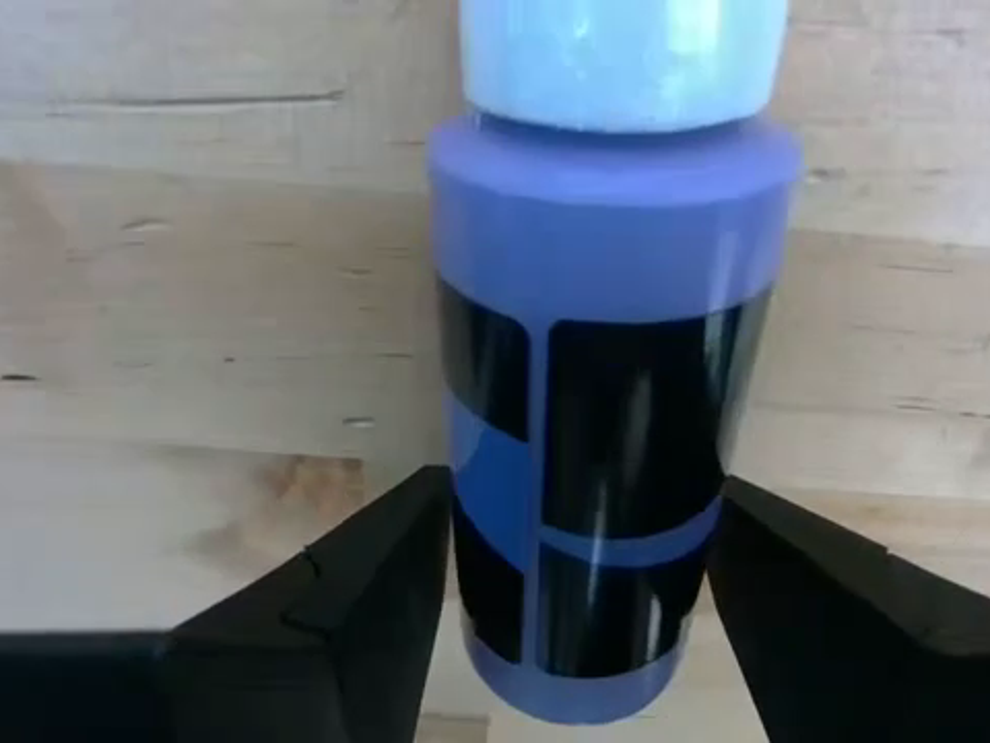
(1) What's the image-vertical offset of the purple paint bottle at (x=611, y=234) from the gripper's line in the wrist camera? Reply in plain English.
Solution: In the end effector's frame, the purple paint bottle's up/down displacement from the approach line is 4.8 cm up.
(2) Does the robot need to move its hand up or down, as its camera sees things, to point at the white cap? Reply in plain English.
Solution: In the camera picture, the vertical way to aim at the white cap is up.
